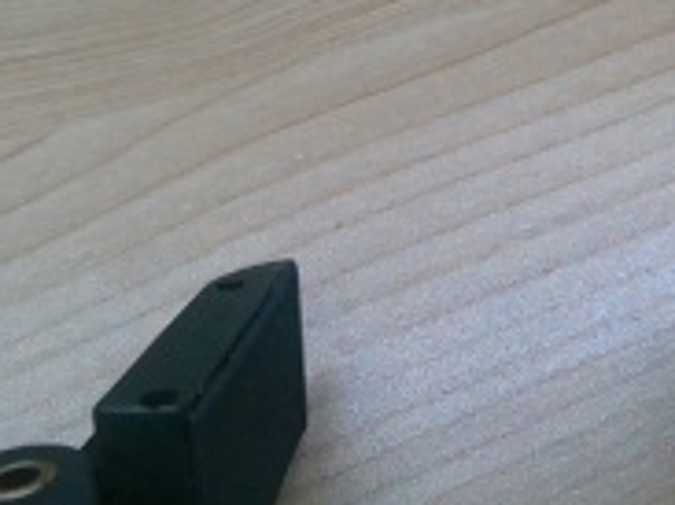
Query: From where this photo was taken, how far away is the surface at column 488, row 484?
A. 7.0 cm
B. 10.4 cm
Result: B
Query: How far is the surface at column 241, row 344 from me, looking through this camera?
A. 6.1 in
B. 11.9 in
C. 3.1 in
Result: C
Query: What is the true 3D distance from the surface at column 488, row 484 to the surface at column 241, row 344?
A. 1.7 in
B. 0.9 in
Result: A
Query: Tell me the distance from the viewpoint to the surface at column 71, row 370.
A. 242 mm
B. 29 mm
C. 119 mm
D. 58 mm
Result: C
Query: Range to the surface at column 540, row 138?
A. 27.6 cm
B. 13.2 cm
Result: B
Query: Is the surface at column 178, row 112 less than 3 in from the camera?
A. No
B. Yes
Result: A
